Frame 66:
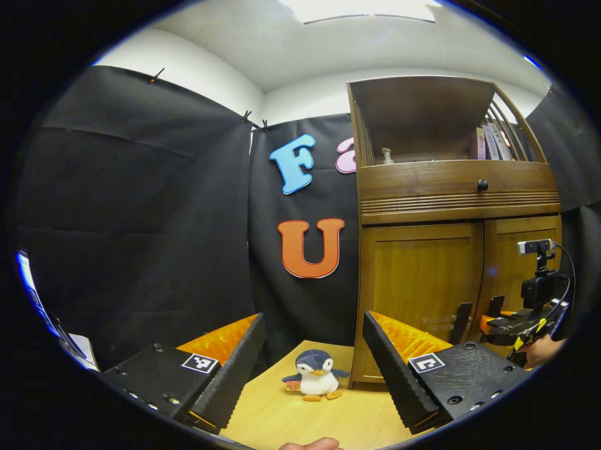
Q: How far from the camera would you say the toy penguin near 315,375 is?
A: 35.6 cm.
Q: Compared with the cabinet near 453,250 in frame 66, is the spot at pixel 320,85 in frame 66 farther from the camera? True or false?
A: True.
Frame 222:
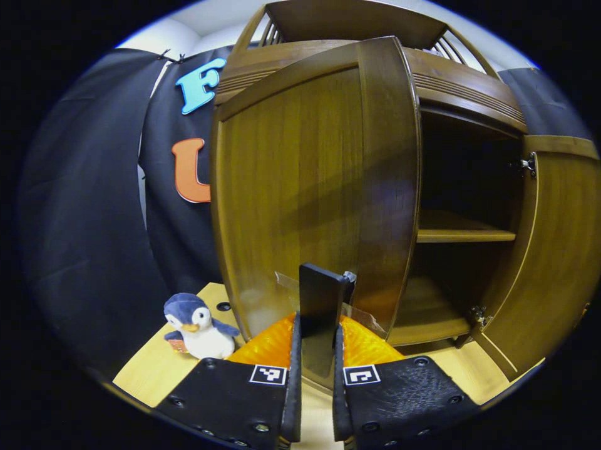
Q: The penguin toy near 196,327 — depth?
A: 29.2 cm.
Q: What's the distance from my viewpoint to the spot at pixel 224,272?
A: 29.8 cm.
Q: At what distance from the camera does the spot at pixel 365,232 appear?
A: 14.1 cm.
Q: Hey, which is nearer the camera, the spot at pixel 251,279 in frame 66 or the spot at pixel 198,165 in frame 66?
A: The spot at pixel 198,165 in frame 66.
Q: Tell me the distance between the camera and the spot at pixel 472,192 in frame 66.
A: 28.8 cm.
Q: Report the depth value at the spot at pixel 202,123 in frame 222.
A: 62.7 cm.
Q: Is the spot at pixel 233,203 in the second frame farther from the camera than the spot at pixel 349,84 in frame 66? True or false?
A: False.
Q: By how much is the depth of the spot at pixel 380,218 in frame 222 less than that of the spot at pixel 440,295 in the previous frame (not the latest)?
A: 17.9 cm.
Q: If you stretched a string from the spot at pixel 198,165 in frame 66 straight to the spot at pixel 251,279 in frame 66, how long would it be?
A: 64.0 cm.
